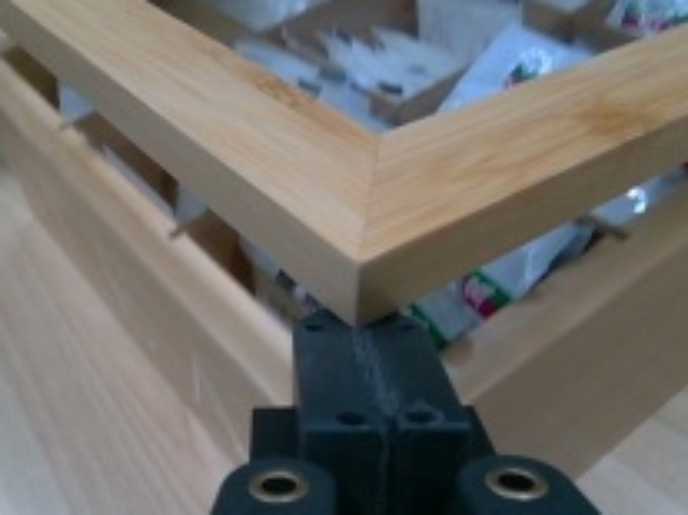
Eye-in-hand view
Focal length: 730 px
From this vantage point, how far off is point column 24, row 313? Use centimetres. 26.0 cm
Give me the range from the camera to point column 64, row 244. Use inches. 10.6 in
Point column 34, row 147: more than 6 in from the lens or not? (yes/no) yes
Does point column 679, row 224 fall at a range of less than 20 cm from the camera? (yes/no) yes
